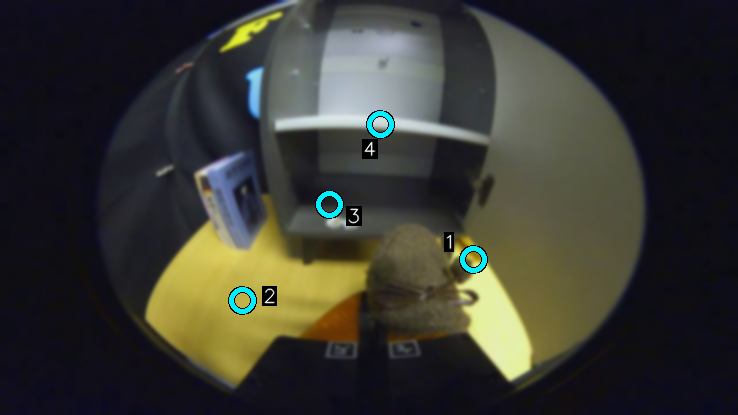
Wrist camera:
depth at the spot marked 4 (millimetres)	233
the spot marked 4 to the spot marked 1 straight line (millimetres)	414
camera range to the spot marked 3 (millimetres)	392
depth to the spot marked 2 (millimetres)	277
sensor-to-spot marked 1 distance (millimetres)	423
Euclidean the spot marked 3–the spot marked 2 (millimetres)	307
